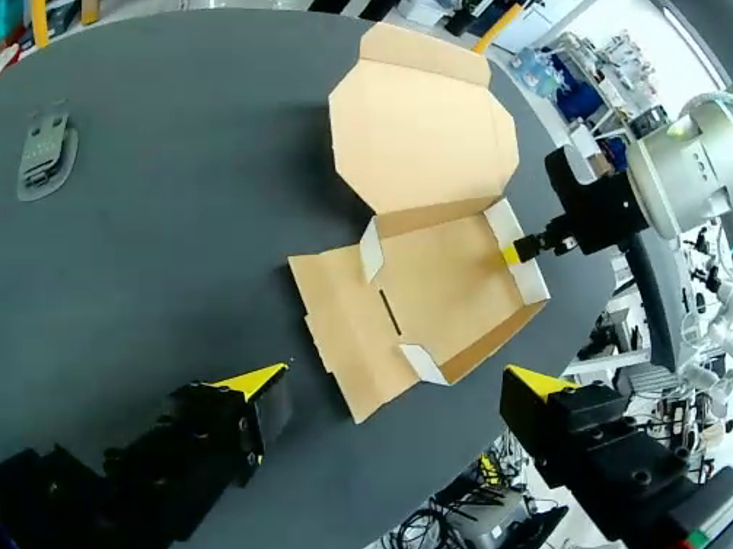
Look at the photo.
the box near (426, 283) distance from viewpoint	0.300 metres
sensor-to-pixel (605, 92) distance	2.635 metres
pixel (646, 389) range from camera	1.232 metres
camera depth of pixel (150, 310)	0.188 metres
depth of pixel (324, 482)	0.203 metres
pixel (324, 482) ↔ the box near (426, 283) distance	0.208 metres
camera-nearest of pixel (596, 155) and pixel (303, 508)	Pixel (303, 508)
